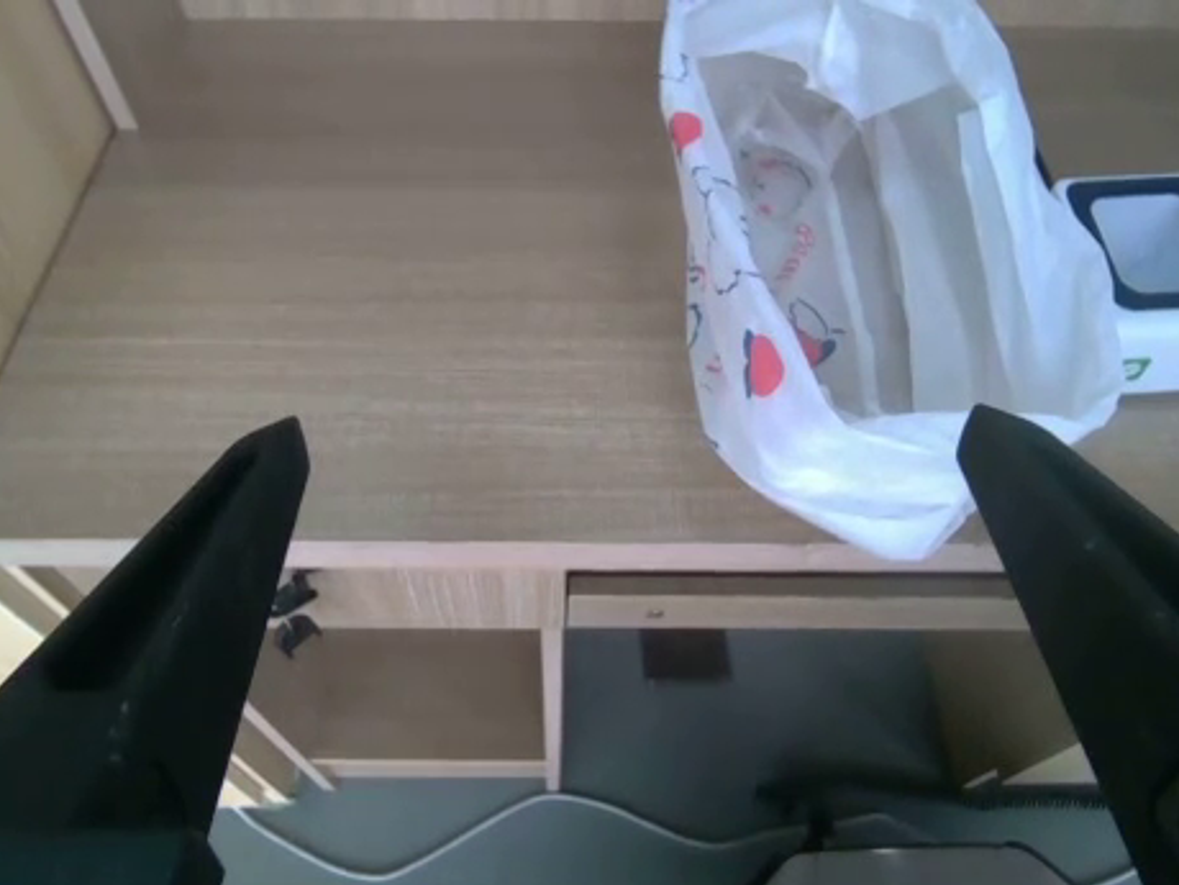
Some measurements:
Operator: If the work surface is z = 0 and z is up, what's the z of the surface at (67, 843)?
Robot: around 29.8 centimeters
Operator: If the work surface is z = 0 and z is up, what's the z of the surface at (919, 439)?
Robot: around 6.5 centimeters
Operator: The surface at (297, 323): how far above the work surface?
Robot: around 0.0 centimeters
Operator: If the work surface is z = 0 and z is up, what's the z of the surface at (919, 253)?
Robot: around 3.0 centimeters
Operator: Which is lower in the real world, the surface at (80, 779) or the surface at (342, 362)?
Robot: the surface at (342, 362)
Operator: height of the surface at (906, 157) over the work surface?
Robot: around 5.3 centimeters
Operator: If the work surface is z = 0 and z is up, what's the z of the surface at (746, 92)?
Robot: around 5.8 centimeters
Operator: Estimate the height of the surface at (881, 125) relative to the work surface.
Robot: around 6.5 centimeters
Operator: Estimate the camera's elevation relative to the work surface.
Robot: around 36.9 centimeters
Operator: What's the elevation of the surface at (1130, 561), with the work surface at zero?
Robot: around 28.9 centimeters
